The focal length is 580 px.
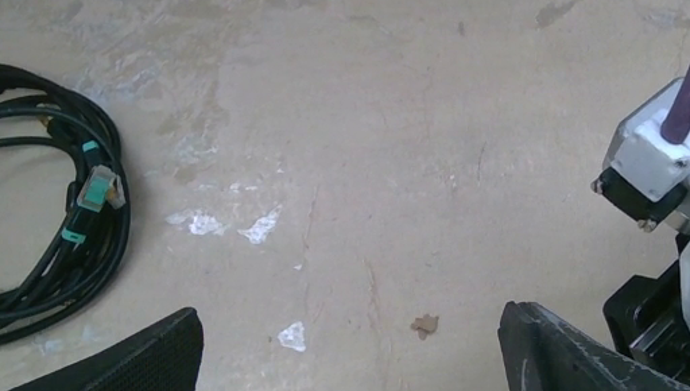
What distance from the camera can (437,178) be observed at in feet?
1.208

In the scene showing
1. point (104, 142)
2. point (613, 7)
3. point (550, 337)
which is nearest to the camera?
point (550, 337)

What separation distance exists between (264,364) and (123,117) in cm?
19.0

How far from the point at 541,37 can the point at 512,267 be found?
0.164 metres

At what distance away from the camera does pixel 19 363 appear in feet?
1.161

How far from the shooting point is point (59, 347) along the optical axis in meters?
0.355

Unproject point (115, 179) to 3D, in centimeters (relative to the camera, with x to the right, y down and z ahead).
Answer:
(-13.1, -0.9, 34.6)

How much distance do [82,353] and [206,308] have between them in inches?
3.01

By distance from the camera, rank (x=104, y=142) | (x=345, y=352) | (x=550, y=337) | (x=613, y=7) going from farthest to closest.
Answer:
(x=613, y=7) > (x=104, y=142) > (x=345, y=352) > (x=550, y=337)

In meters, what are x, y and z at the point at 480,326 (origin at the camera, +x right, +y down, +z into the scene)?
(0.080, 0.078, 0.337)

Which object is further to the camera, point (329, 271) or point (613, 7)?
point (613, 7)

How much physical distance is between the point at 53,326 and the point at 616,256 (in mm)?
343

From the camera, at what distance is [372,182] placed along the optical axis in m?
0.371

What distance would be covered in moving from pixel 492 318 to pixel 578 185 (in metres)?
0.102

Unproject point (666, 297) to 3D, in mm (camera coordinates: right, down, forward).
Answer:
(115, 36, 197)

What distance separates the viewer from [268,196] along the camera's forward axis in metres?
0.374

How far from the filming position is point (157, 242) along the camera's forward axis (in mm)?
370

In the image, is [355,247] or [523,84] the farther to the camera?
[523,84]

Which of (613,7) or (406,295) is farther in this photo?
(613,7)

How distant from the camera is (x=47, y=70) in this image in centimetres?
41.7

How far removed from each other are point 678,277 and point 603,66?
22.8 cm

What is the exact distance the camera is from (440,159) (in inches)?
14.65

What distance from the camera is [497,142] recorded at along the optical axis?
372mm
